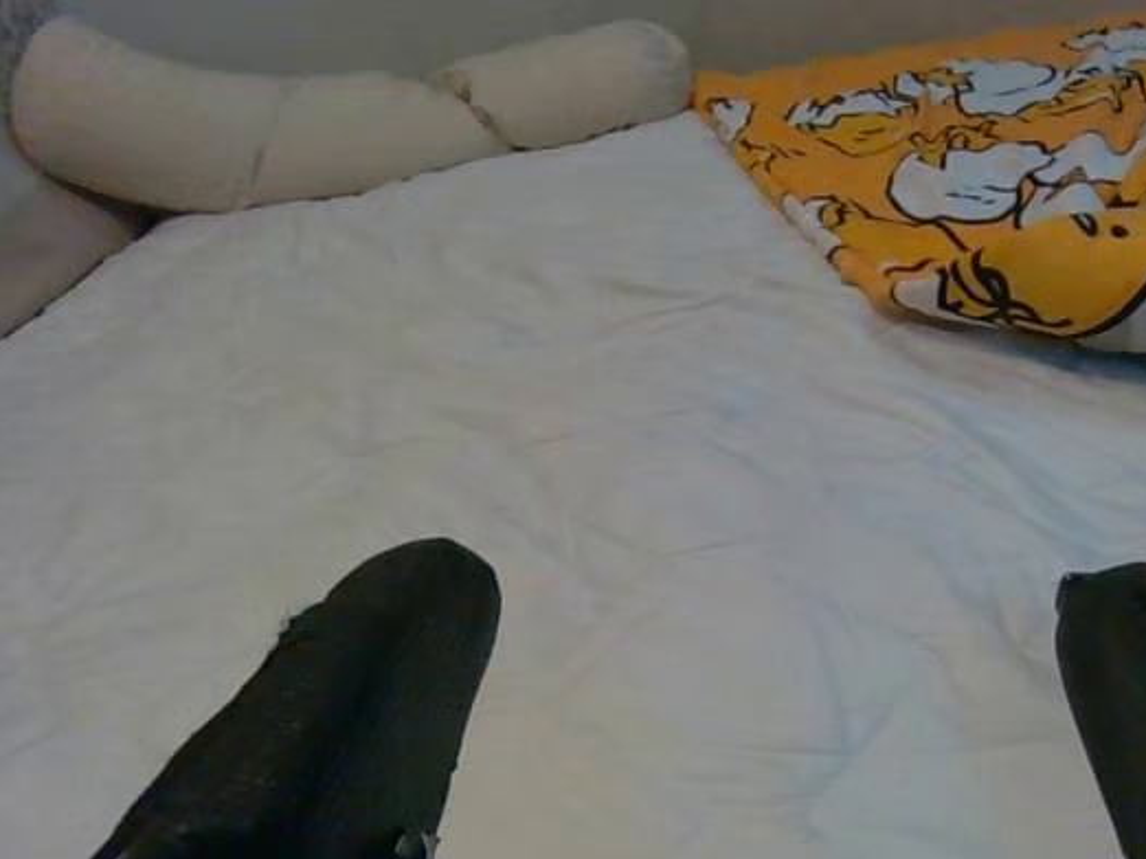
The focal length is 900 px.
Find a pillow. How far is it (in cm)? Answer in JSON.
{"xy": [604, 77], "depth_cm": 102.5}
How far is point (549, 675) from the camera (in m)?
0.370
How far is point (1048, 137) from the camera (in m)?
0.767
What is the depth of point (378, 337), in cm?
67.7
